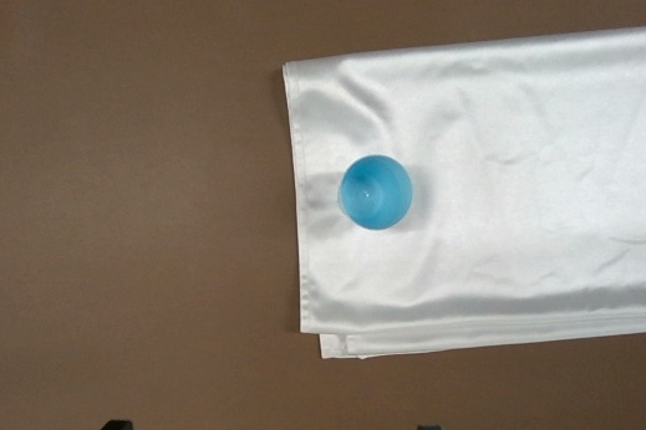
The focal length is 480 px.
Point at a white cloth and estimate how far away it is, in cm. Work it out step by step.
Position in the image: (549, 150)
Opposite edges: (489, 42), (515, 342)
Size in pixels = √((515 - 489)² + (342 - 42)²) = 301 px
True size ≈ 35.0 cm
Distance = focal length × true size / size in pixels = 480 × 35.0 / 301 = 55.8 cm
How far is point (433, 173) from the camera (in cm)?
56.4
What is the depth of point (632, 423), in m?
0.59
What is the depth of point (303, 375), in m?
0.59
